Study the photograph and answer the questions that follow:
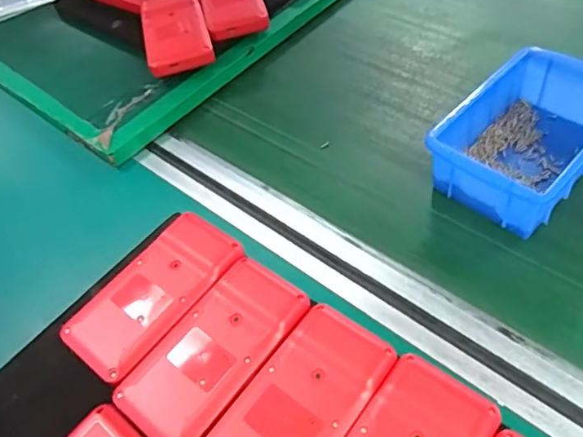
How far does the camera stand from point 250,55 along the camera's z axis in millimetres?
541

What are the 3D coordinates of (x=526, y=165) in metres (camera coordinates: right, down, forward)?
(0.188, -0.042, 0.410)

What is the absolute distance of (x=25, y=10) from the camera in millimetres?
667

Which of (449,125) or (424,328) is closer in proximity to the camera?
(424,328)

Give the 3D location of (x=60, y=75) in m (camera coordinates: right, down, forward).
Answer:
(-0.241, -0.150, 0.564)

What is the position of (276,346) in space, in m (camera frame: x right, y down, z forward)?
(-0.009, 0.078, 0.321)

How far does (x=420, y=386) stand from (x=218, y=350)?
0.122 meters

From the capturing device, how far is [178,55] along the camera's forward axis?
1.670ft

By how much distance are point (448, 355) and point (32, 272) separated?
1.678 ft

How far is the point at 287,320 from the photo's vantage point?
1.080 feet

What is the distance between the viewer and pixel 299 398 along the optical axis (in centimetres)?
29.9

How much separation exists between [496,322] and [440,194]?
11.6 centimetres

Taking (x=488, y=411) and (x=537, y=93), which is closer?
(x=488, y=411)

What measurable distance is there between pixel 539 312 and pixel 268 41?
37.7cm

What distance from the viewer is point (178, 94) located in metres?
0.508

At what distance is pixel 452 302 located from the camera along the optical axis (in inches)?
13.87

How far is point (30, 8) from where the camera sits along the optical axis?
2.185ft

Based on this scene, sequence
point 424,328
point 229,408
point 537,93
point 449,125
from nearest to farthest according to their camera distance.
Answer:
point 229,408 < point 424,328 < point 449,125 < point 537,93

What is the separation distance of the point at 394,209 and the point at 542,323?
0.138m

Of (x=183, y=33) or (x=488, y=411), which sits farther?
(x=183, y=33)

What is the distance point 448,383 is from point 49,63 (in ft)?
1.718

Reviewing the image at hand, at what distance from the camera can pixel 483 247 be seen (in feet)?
1.232

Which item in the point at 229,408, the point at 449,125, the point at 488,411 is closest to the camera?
the point at 488,411
